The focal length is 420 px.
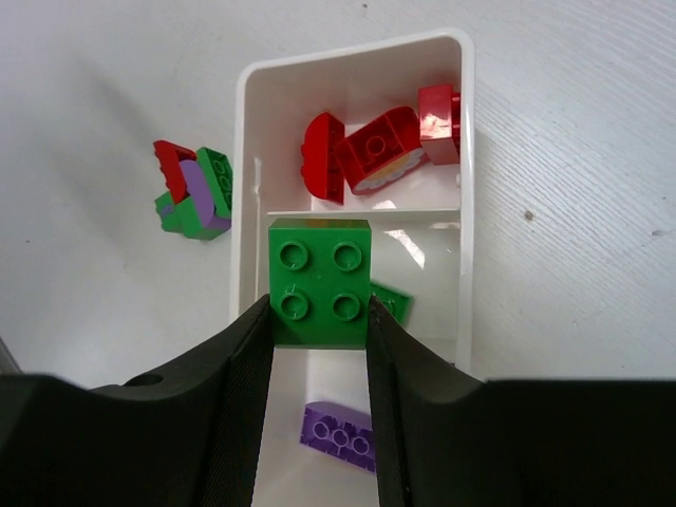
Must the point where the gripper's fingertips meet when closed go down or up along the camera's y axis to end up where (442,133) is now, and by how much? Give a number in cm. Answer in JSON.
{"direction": "up", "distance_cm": 8.9}

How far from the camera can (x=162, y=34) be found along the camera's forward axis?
0.406 m

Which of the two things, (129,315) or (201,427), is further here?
(129,315)

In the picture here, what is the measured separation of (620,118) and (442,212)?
0.443ft

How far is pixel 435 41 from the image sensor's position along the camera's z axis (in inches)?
8.48

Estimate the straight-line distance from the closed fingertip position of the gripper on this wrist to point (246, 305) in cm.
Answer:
12.6

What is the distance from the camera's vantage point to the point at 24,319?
482mm

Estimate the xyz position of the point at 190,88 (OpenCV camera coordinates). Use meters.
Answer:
(-0.141, -0.163, 0.391)

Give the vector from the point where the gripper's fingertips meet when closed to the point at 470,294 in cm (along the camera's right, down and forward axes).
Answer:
(7.2, 0.1, 5.6)

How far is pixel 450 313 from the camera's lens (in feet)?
0.966

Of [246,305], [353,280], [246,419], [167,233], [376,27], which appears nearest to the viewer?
[246,419]

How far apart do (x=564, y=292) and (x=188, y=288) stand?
314 millimetres

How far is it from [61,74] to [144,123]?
0.146 metres

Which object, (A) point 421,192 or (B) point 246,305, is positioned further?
(A) point 421,192

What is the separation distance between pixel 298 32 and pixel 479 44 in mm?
150

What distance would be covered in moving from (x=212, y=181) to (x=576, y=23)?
11.28 inches

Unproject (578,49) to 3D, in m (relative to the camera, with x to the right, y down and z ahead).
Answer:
(0.158, -0.139, 0.270)

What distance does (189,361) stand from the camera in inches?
3.49

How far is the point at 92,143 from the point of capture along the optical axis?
0.441 meters

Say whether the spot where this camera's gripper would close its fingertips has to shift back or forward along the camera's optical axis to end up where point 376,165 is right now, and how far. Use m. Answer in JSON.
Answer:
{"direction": "forward", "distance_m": 0.133}

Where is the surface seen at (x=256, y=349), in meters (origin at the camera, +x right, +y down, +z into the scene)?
(-0.022, 0.024, 0.110)

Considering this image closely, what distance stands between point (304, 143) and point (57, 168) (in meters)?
0.333

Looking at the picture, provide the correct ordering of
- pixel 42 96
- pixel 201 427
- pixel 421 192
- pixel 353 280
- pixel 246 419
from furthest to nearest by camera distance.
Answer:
pixel 42 96, pixel 421 192, pixel 353 280, pixel 246 419, pixel 201 427

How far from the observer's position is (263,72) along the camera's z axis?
0.832 feet

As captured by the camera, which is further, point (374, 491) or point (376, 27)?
point (376, 27)

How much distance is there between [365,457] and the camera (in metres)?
0.297

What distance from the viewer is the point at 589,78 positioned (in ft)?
0.877
